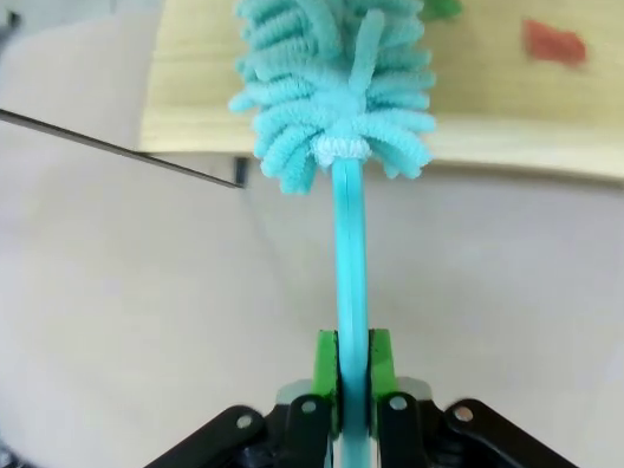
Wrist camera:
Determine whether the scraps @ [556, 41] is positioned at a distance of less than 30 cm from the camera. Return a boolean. true
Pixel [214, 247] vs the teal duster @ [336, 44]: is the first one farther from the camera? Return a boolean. true
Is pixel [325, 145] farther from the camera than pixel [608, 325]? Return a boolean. false
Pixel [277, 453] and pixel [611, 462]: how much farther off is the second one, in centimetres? 23.1
